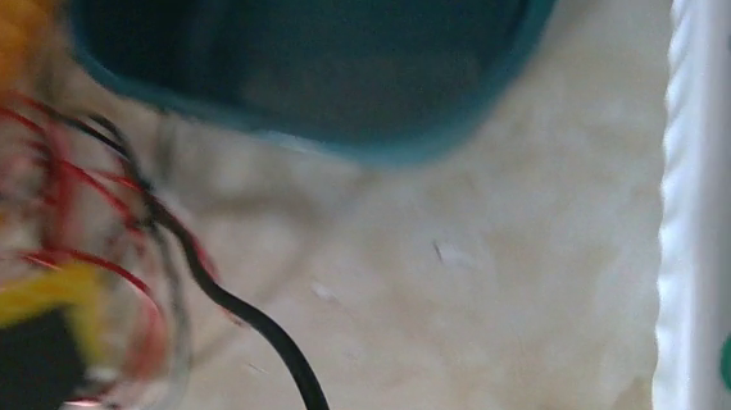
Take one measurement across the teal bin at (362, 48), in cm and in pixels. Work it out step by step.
Actual size ≈ 15.9 cm
Edge pixels: (77, 50), (531, 50)
Size in pixels = 531 - 77 = 454 px
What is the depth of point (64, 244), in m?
0.245
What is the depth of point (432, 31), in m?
0.197
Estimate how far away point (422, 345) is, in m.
0.189
